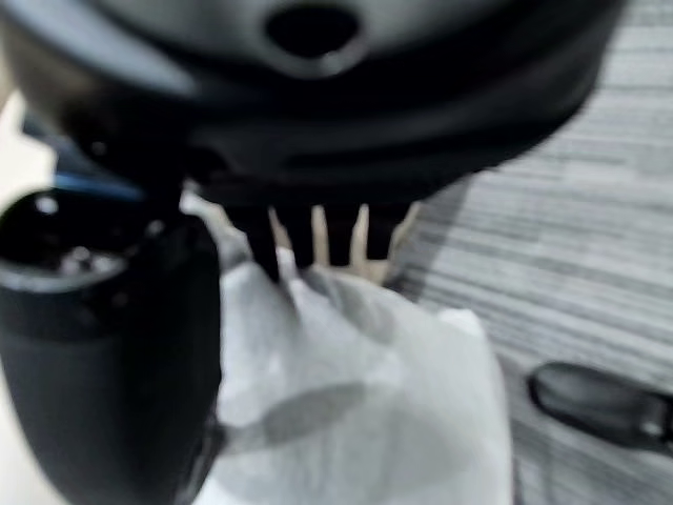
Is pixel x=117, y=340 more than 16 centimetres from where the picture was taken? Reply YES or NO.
NO
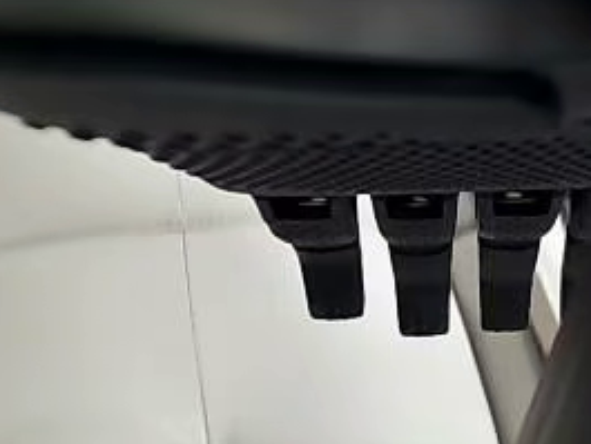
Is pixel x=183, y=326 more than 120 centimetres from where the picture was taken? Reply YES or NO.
NO
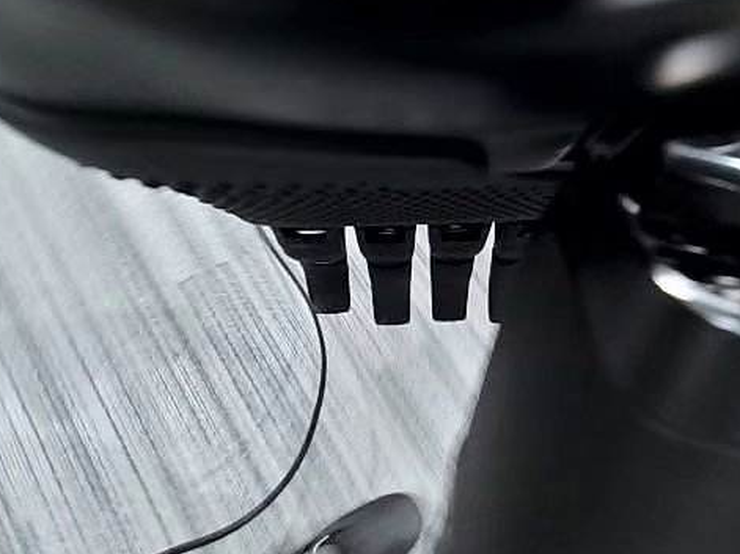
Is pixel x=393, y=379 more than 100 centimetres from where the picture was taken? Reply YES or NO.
NO
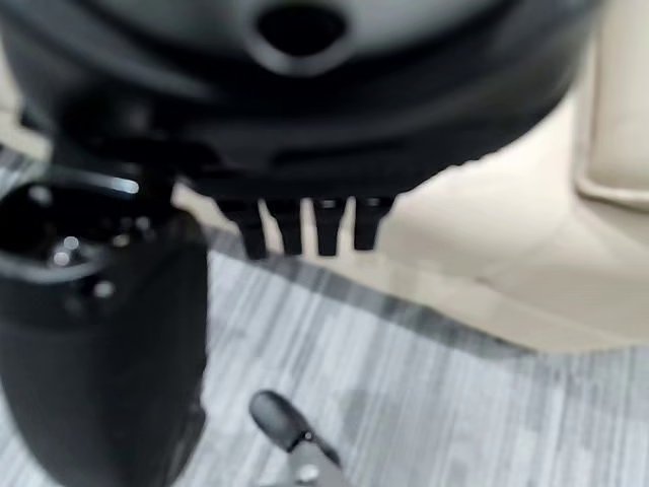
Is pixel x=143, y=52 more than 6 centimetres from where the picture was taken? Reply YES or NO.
NO
